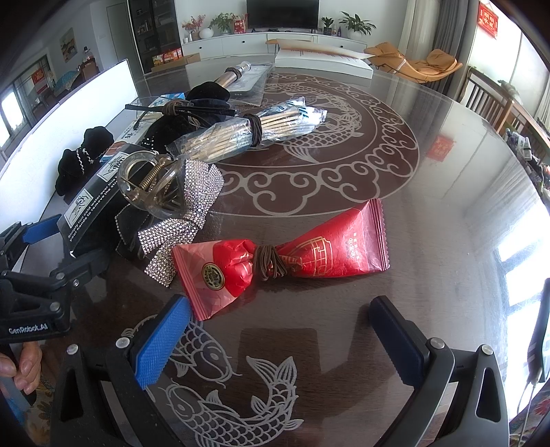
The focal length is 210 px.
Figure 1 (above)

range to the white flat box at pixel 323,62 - 13 inches
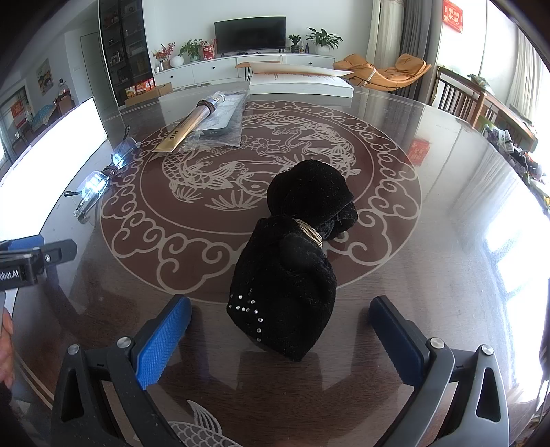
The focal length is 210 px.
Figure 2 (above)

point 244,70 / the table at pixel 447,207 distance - 113 inches
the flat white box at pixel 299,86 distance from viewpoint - 13 inches
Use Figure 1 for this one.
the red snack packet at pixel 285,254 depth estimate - 4 inches
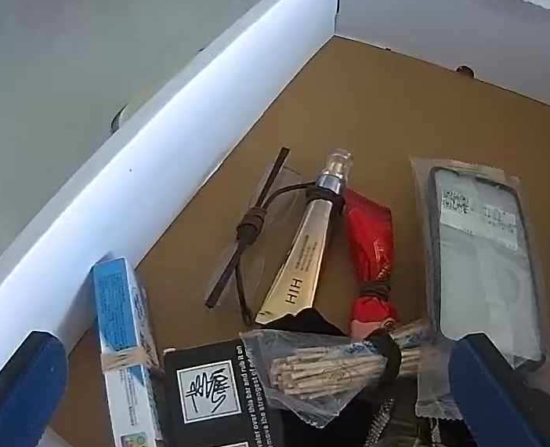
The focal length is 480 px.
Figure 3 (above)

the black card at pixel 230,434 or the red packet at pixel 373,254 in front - the black card
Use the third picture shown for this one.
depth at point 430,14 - 17 inches
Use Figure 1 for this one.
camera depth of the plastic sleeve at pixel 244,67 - 10 inches
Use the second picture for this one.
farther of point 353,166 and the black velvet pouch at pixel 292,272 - point 353,166
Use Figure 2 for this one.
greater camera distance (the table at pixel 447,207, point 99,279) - the table at pixel 447,207
